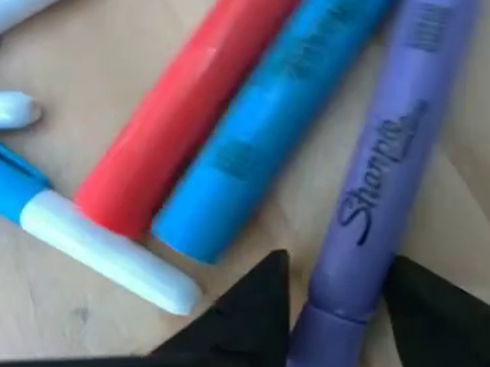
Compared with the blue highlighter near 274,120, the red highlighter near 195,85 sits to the left in the photo.
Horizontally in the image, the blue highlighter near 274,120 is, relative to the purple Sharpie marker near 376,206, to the left.
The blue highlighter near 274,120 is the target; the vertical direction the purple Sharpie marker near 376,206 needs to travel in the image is up.
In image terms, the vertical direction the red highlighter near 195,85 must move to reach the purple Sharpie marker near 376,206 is down.
